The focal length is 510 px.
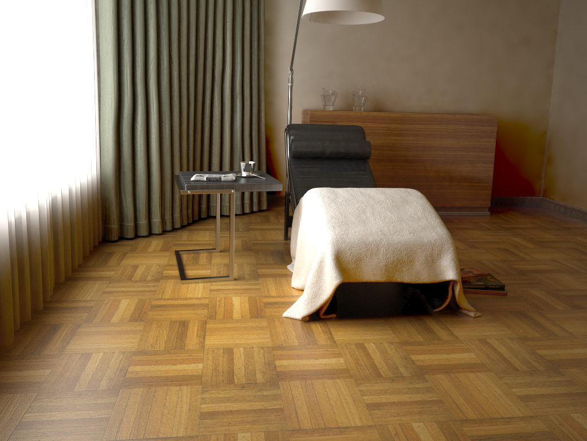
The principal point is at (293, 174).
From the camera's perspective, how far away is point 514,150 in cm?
497

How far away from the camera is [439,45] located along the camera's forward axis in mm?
4721

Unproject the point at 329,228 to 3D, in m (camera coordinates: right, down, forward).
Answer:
(0.16, 0.24, 2.27)

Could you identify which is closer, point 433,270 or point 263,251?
point 433,270

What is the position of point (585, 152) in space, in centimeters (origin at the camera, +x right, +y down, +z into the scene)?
(258, -20, 447)

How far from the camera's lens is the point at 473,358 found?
1.93 metres

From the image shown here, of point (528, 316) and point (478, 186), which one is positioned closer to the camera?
point (528, 316)

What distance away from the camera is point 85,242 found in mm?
2899

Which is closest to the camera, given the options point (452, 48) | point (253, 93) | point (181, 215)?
point (181, 215)

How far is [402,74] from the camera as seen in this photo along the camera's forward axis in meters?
4.71

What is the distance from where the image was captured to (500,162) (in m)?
4.97

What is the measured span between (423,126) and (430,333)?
2.52 m

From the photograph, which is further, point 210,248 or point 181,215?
point 181,215

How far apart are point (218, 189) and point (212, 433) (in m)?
1.35

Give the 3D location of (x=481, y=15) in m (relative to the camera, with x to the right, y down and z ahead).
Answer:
(1.76, -1.49, 4.74)

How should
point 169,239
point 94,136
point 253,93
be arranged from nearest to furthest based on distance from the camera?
point 94,136
point 169,239
point 253,93

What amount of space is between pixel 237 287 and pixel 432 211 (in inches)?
41.5

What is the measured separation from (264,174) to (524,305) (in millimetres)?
1550

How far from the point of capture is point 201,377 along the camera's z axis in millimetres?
1744

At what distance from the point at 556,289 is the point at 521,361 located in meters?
0.96

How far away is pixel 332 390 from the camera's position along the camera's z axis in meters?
1.69

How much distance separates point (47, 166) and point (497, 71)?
4099mm

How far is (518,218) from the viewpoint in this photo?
4484 millimetres
